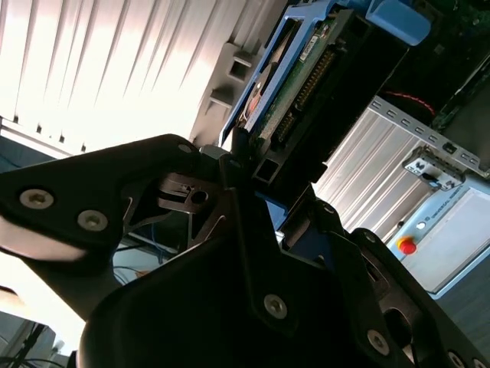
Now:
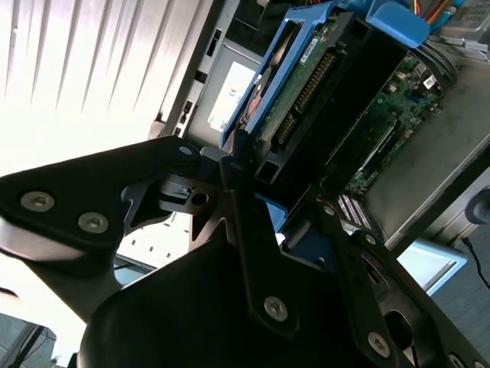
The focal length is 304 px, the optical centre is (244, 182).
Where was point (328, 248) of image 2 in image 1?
on the gripper
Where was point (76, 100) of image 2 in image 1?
[141, 15]
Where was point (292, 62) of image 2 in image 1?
moved
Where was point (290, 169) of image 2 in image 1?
moved
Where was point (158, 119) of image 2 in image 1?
[230, 42]
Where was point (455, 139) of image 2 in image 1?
out of view
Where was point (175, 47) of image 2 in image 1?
out of view
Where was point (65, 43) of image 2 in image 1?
out of view
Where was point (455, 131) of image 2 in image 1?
out of view
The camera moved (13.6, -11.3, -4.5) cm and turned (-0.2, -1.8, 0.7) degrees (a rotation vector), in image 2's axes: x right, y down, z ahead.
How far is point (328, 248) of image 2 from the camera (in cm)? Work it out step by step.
In image 1: it moves with the camera, so can't triangulate
Depth ≈ 10.2 cm
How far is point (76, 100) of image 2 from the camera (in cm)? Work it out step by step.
In image 1: (141, 15)
Lens distortion: small
Without the rotation = (141, 15) rotated by (0.2, 1.8, -0.7) degrees = (149, 17)
Disparity in y = 17 - 100 = -83 px
Pixels from centre = 17 - 182 = -165 px
Depth = (focal length · move down - pixels from centre · move ahead) / disparity = (304 · (-11.3) - (-165) · (-4.5)) / (-83) = (-3435.2 - 742.5) / (-83) = -4177.7 / (-83) = 50.3 cm
